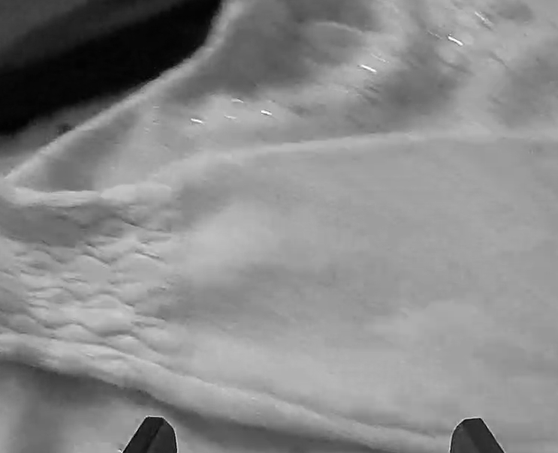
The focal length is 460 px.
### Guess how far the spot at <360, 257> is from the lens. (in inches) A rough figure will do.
7 inches

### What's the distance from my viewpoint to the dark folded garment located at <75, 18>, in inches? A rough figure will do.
11 inches

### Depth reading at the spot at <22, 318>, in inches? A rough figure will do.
8 inches

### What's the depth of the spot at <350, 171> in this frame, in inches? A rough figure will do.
8 inches

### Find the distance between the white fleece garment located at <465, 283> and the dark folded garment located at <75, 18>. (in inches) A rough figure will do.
11 inches

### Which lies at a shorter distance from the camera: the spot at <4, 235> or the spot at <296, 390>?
the spot at <296, 390>

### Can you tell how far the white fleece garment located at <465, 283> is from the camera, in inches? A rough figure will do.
7 inches

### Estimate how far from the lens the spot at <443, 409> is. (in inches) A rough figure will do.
6 inches

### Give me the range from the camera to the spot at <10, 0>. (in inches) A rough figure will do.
12 inches

